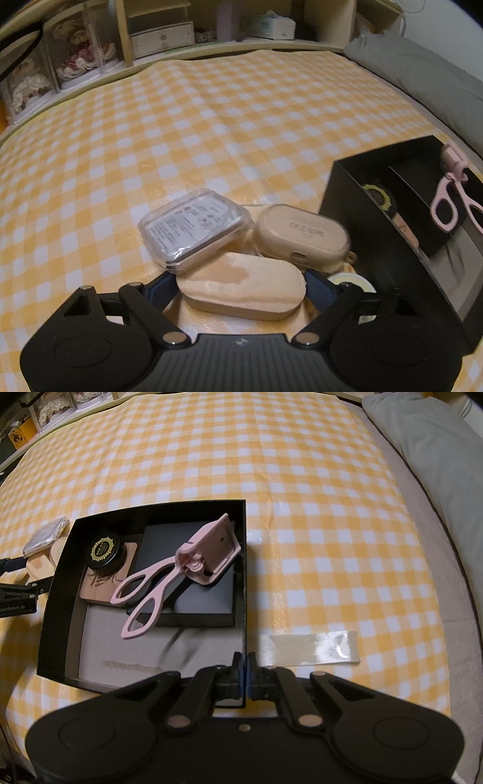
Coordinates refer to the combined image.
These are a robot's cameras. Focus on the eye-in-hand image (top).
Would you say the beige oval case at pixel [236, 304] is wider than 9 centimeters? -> no
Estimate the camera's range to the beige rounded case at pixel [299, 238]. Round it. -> 15 centimeters.
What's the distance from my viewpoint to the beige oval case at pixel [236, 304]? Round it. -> The camera is 13 centimeters from the beige oval case at pixel [236, 304].
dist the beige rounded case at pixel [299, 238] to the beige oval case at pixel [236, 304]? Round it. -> Roughly 6 centimeters.
